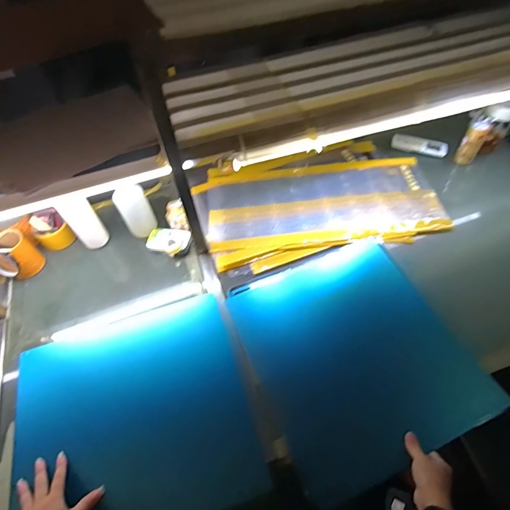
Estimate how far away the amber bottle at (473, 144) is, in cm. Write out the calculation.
Edge pixels: (485, 119), (460, 165)
Real size ≈ 16.1 cm
Size in pixels = √((485 − 460)² + (165 − 119)²) = 52 px
Focal length ≈ 340 px
Distance = focal length × real size ÷ size in pixels = 340 × 16.1 ÷ 52 = 105.3 cm
